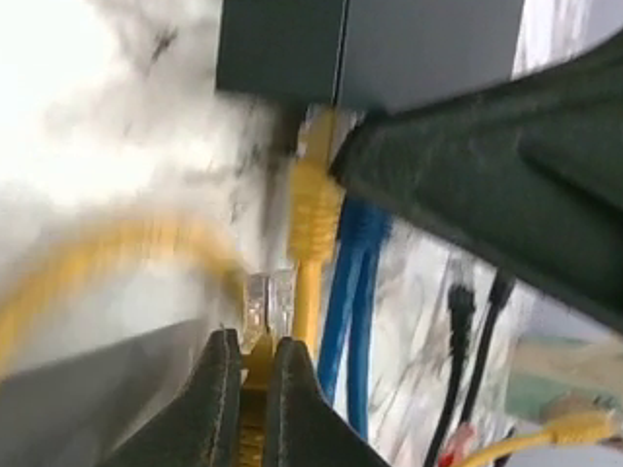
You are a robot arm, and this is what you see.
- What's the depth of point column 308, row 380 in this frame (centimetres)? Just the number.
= 11.8
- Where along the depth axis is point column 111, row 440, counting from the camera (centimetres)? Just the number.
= 13.3
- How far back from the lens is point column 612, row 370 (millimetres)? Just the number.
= 599
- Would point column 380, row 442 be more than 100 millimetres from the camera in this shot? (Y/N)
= Y
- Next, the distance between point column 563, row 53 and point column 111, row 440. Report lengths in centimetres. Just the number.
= 52.4
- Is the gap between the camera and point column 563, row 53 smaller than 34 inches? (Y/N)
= Y
